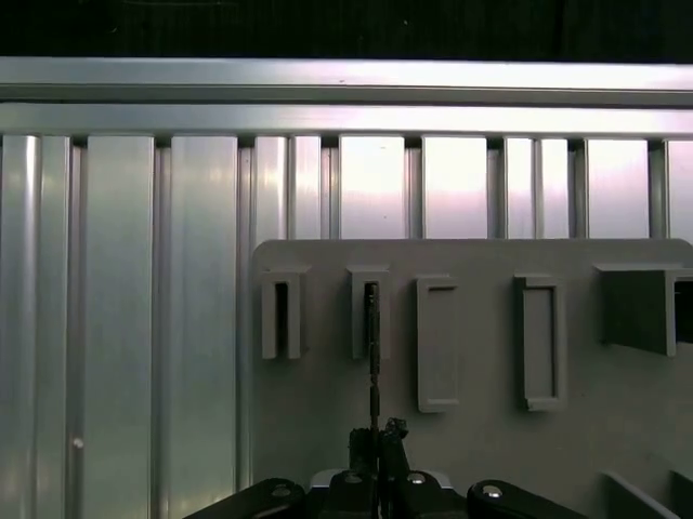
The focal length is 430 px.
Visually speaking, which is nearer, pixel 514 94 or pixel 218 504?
pixel 218 504

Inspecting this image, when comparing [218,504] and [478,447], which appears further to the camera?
[478,447]

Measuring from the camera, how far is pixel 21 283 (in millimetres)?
197

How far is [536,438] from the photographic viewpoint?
0.20 meters

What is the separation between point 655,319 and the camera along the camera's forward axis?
0.17 meters

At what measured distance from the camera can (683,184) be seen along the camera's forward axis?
20.6 cm

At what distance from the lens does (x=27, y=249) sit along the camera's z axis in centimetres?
19.8

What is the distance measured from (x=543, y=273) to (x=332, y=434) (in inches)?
4.78

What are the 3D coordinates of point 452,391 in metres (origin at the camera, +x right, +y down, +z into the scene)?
(0.046, 0.055, 0.186)

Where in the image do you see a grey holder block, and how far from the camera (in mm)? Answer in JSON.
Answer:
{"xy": [355, 314], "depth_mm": 187}

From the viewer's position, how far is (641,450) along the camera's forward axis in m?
0.20

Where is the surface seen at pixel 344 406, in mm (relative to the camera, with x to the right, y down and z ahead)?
(0, 64, 195)

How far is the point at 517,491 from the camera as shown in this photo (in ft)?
0.35

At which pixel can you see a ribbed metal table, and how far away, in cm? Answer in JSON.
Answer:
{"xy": [131, 270], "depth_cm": 19.8}

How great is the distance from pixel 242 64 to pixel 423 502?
7.63 inches

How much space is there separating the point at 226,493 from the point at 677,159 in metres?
0.27

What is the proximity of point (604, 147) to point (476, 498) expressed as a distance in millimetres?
179

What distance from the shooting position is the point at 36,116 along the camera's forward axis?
19.9cm

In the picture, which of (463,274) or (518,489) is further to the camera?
(463,274)
